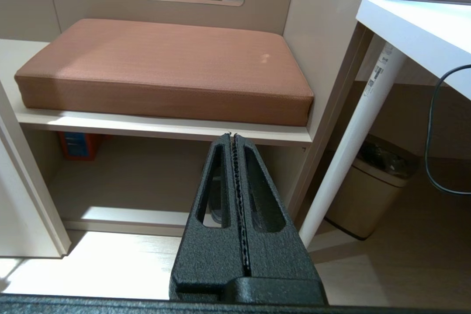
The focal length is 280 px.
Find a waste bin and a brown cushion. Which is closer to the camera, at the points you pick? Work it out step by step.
Waste bin: at (384, 166), depth: about 78.4 cm
Brown cushion: at (120, 67), depth: about 66.5 cm
Comparison: 66.5 < 78.4
Closer to the camera: brown cushion
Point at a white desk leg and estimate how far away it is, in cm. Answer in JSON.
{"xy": [392, 57], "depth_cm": 43.8}
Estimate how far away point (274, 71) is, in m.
0.700
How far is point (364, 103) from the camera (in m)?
0.501
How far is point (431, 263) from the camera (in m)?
0.899
